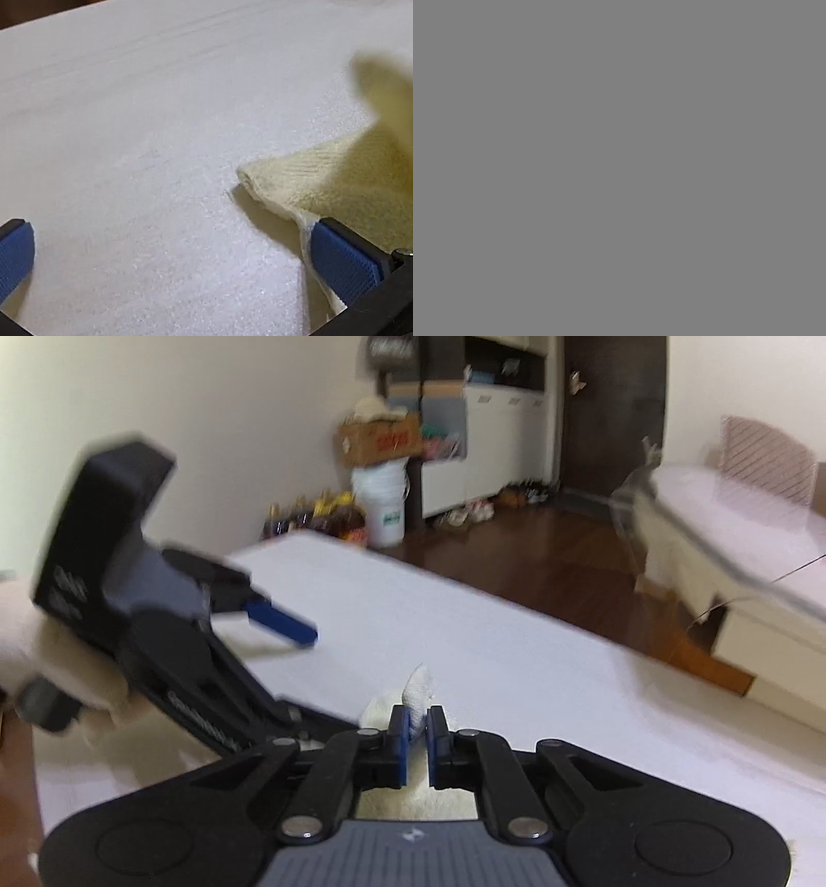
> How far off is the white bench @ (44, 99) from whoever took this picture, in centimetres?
Approx. 20.6 centimeters
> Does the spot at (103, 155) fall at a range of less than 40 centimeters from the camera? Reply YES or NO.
YES
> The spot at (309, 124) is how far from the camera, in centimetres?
Approx. 20.2 centimeters
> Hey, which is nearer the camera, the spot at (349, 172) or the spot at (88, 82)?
The spot at (349, 172)
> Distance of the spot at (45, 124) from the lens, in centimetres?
Approx. 19.7 centimeters
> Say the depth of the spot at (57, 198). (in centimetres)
Approx. 17.3 centimeters
